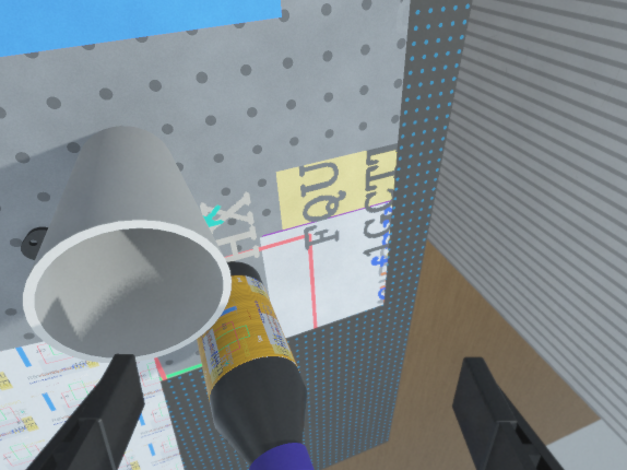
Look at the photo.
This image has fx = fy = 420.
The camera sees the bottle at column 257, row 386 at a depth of 0.212 m.
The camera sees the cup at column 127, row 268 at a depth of 0.194 m.
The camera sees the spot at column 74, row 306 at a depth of 0.161 m.
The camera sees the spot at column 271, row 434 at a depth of 0.203 m.
